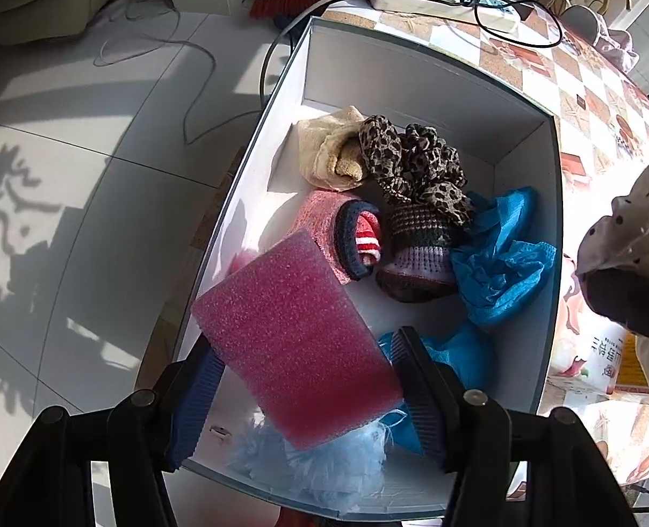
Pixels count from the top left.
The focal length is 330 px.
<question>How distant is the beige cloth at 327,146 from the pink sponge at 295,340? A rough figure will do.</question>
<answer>~15 cm</answer>
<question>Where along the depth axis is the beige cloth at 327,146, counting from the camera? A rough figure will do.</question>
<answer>~21 cm</answer>
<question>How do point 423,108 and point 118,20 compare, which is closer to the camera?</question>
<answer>point 423,108</answer>
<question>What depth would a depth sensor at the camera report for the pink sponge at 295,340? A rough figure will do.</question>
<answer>~10 cm</answer>
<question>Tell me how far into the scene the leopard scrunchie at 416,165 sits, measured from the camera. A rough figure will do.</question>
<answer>~22 cm</answer>
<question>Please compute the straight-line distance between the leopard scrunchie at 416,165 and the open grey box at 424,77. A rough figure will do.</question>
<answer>~7 cm</answer>
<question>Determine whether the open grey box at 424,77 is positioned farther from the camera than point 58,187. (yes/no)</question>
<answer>no</answer>
